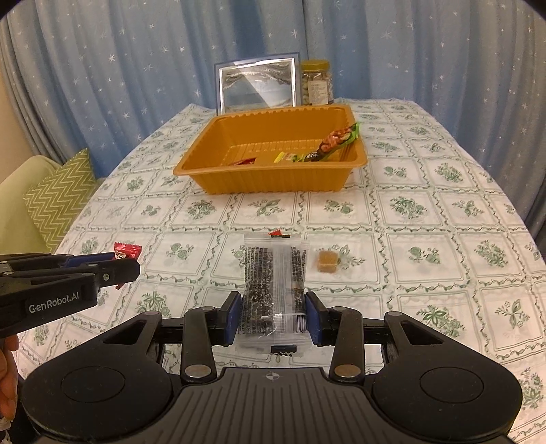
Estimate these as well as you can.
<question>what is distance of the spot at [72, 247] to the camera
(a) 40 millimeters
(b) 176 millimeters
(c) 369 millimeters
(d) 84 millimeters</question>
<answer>c</answer>
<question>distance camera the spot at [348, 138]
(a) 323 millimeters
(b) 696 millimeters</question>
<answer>a</answer>
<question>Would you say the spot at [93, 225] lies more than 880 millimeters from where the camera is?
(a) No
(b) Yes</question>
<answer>a</answer>
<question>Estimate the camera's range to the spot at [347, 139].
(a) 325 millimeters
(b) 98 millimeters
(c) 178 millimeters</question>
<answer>a</answer>
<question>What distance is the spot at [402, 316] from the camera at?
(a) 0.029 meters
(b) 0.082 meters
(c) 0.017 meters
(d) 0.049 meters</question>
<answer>b</answer>
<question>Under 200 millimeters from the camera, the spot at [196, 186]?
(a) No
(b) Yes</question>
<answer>a</answer>
